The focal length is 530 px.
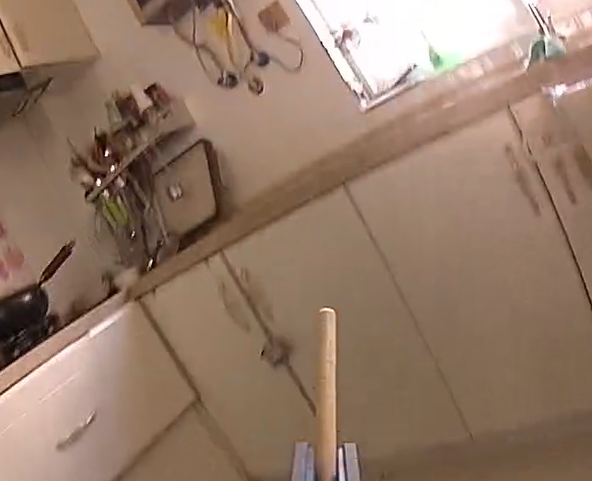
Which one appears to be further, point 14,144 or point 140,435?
point 14,144

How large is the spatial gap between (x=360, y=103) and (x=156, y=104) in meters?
0.71

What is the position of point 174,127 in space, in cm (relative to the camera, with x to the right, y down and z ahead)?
(-41.5, -39.7, 175.7)

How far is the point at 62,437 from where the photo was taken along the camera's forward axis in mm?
1076

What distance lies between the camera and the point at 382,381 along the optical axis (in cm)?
117.5

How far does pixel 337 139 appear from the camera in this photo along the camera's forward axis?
5.276 ft

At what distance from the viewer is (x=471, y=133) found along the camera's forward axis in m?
0.92

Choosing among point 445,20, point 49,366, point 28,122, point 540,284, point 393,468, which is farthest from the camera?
point 28,122

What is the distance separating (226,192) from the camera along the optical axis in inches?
71.44

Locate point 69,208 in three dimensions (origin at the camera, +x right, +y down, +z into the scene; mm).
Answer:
(-914, -158, 1998)

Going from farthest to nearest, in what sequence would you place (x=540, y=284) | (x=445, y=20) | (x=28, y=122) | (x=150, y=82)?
1. (x=28, y=122)
2. (x=150, y=82)
3. (x=445, y=20)
4. (x=540, y=284)

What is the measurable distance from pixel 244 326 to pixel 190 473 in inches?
18.42

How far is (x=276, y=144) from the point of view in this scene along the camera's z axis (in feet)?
5.58

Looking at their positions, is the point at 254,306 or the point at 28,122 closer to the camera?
the point at 254,306

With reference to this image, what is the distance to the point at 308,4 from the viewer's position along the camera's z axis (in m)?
1.53

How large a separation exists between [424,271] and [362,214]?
0.17 metres

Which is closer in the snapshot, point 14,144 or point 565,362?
point 565,362

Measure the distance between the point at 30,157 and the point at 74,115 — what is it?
246 mm

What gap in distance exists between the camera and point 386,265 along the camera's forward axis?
42.45 inches

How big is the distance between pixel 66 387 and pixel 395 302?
792mm

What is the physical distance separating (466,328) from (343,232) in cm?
32.5

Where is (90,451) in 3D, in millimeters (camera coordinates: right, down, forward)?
(-503, 485, 1118)

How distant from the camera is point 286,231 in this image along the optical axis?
115.9cm
